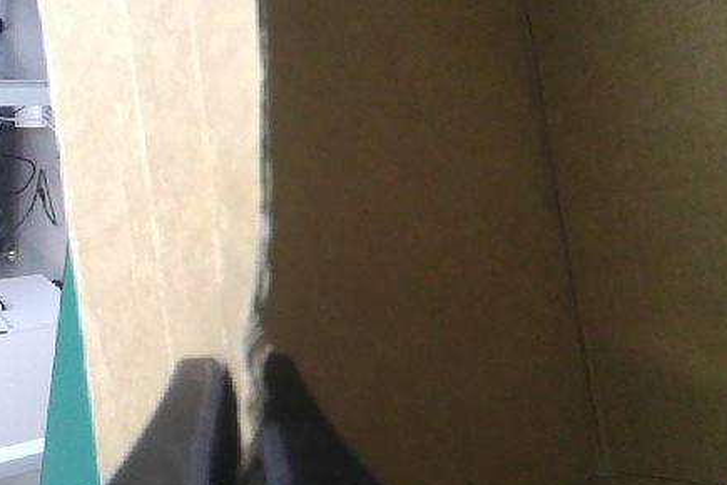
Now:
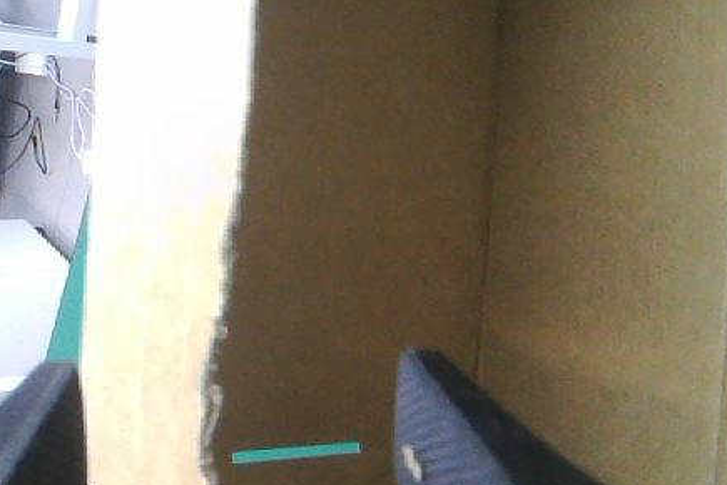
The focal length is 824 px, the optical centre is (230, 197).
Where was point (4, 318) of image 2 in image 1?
[29, 378]
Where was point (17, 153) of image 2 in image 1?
[26, 207]
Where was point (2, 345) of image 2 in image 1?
[31, 405]
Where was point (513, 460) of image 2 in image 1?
on the gripper
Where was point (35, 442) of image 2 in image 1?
on the gripper
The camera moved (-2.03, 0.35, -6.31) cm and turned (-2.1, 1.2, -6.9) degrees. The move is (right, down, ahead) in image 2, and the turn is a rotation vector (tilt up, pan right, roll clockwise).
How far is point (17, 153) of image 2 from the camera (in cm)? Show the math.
Same point in image 1: (26, 207)
Lens distortion: small
With the camera's turn undone = (26, 207) rotated by (2.1, -1.2, 6.9) degrees = (10, 151)
Parallax in x = 10 − 17 = -7 px, too small to triangulate
Depth ≈ 435.7 cm
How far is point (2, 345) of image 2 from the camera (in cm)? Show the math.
Same point in image 1: (31, 405)
Lens distortion: small
With the camera's turn undone = (31, 405) rotated by (2.1, -1.2, 6.9) degrees = (-7, 348)
Parallax in x = -7 − 2 = -9 px, too small to triangulate
Depth ≈ 335.0 cm
